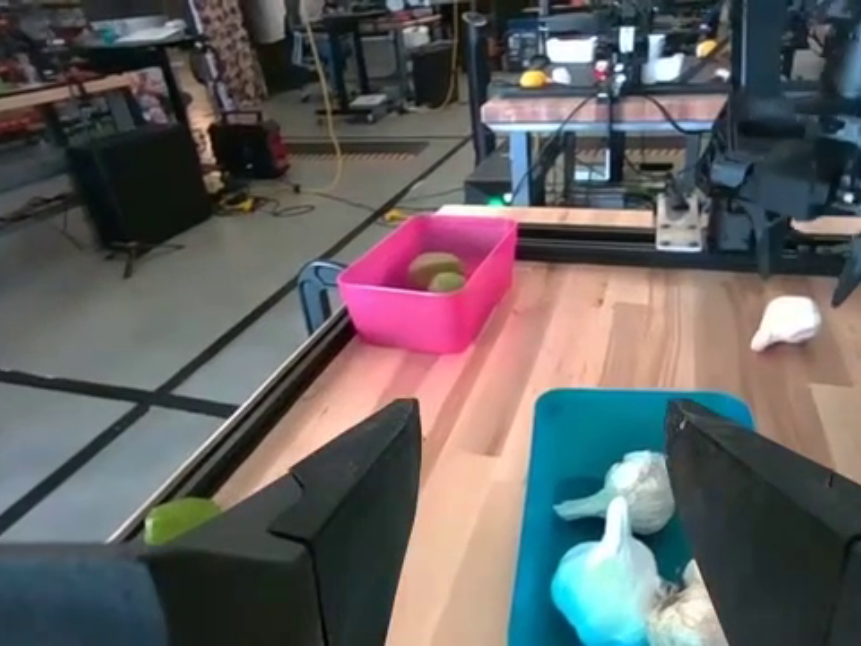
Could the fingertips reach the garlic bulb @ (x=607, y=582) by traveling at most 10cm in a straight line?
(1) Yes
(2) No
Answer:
(2)
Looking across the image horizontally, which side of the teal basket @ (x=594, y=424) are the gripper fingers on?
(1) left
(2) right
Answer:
(1)
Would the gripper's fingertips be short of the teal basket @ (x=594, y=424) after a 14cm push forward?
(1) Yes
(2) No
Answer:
(1)
